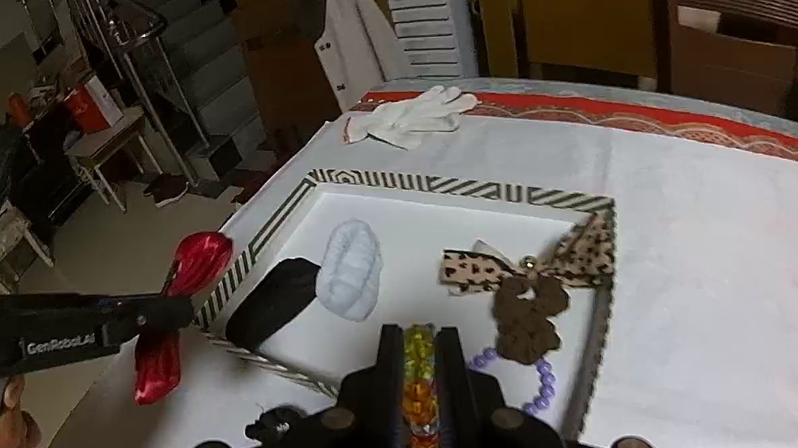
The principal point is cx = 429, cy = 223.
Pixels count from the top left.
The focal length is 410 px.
Q: xyz of the white work glove relative to the camera, in centimetres, axes x right, y up, z backward.
A: (-1.9, 15.2, -55.9)
